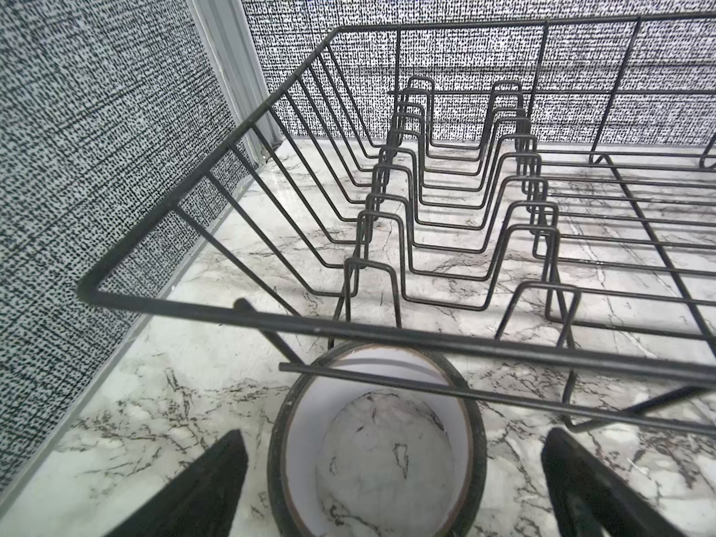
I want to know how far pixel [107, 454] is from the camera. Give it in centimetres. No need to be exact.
Approximately 19 centimetres.
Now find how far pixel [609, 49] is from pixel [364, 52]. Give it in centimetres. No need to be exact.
Close to 28 centimetres.
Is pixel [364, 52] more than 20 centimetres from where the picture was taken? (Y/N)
Y
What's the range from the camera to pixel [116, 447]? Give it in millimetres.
190 millimetres from the camera.
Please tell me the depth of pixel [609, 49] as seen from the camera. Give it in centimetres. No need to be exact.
I'd say 31 centimetres.
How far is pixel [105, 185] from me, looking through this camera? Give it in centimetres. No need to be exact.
It's roughly 30 centimetres from the lens.
